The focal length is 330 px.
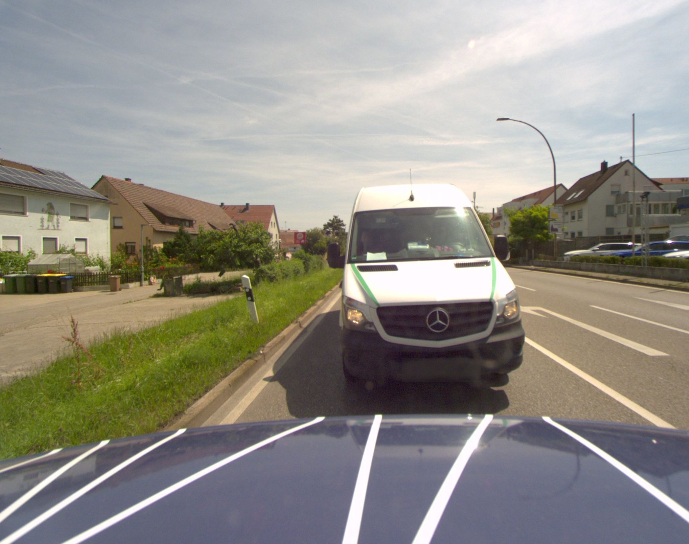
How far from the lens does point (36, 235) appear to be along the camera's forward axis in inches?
1016

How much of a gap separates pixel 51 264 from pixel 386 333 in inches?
1086

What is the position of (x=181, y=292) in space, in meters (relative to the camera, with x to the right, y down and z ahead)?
(-8.08, 0.97, 17.83)

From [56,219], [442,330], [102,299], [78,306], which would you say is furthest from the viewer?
[56,219]

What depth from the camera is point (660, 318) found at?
20.6ft

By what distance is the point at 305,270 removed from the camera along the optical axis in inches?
913

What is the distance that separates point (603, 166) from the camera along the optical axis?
38868 mm

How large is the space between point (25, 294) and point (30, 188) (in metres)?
9.14

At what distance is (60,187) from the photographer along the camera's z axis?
1094 inches

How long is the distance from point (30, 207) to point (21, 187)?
1491mm

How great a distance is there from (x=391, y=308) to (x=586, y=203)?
153 ft

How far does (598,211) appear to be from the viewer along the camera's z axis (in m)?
36.6

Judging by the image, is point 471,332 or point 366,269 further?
point 366,269

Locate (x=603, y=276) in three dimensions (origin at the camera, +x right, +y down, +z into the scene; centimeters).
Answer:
(1195, 23, 1375)

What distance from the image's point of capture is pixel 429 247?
201 inches

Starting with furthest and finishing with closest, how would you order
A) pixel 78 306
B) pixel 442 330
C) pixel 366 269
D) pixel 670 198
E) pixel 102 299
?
pixel 670 198 → pixel 102 299 → pixel 78 306 → pixel 366 269 → pixel 442 330

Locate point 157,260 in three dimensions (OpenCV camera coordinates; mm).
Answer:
(-16432, -1142, 31609)

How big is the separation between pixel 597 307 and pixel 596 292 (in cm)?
277

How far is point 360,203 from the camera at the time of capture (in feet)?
15.7

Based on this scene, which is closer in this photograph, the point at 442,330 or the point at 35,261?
the point at 442,330

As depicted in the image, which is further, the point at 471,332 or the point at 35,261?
the point at 35,261

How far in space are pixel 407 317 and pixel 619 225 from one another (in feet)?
154

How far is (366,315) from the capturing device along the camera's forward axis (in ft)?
10.3
